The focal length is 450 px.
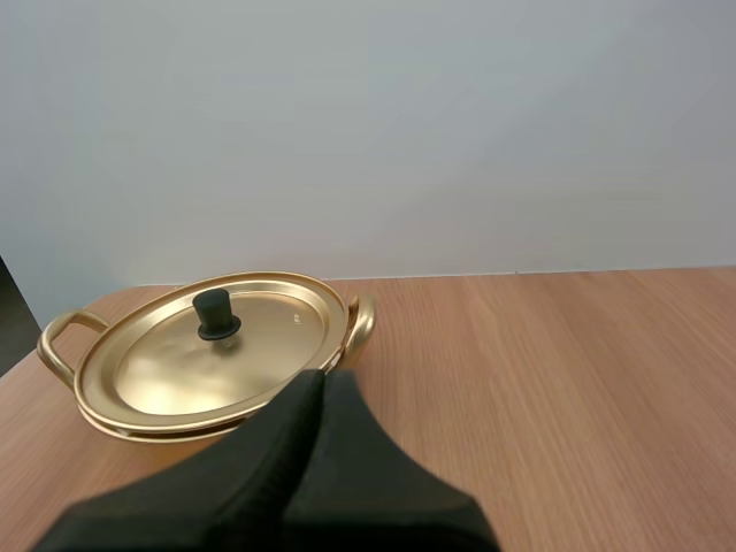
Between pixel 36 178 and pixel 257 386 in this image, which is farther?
pixel 36 178

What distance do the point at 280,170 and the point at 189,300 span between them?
0.570 feet

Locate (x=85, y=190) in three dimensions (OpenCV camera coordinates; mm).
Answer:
(-303, -89, 462)

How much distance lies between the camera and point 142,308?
31.8 centimetres

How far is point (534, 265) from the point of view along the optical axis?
49.2cm

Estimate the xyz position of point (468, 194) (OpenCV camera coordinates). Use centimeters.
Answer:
(9.4, -8.2, 45.6)

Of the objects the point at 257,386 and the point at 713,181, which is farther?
the point at 713,181

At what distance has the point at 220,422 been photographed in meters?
0.216

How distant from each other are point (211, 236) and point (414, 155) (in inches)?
9.27

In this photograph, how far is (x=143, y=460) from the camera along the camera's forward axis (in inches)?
11.60

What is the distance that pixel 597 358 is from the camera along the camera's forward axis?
35.9cm

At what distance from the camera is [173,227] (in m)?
0.483

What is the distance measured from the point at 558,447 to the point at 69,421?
1.145 ft

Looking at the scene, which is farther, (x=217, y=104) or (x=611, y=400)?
(x=217, y=104)

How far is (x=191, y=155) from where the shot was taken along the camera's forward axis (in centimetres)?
44.2

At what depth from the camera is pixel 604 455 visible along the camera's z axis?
0.904 feet

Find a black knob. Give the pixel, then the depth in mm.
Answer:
(215, 314), 272 mm

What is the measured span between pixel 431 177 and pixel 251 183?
183 millimetres
